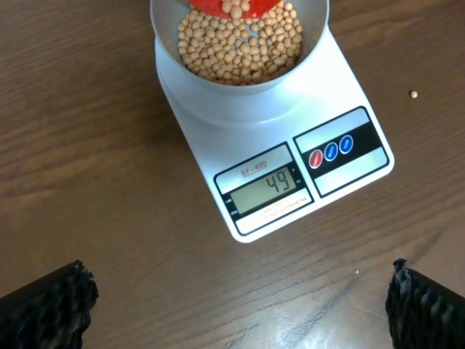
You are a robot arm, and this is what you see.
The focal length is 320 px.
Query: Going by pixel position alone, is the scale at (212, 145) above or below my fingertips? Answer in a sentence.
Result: The scale at (212, 145) appears above the fingertips in the 2D image.
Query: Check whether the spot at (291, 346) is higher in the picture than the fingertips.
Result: No.
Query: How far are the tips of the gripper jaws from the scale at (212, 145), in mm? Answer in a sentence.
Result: Distance from the claw tips to the scale at (212, 145) is estimated at 173 mm.
